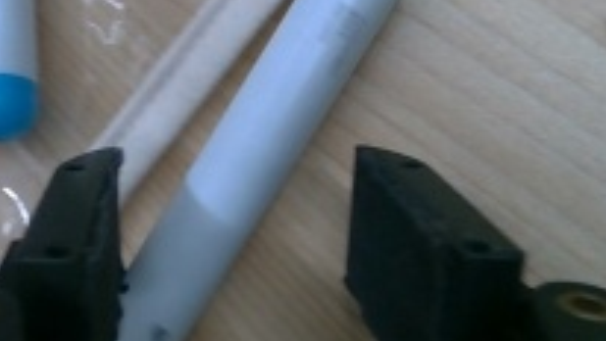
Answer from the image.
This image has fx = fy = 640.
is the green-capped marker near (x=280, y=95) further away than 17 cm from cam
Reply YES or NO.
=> NO
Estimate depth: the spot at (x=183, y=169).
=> 11.7 cm
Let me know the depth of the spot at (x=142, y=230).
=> 11.6 cm
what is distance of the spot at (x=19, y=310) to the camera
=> 6.2 cm
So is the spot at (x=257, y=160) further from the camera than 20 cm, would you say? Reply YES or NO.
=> NO
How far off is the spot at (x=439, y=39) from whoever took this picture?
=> 12.1 cm
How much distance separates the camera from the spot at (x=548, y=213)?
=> 11.5 cm
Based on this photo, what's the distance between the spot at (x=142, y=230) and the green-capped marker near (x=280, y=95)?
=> 3.6 cm
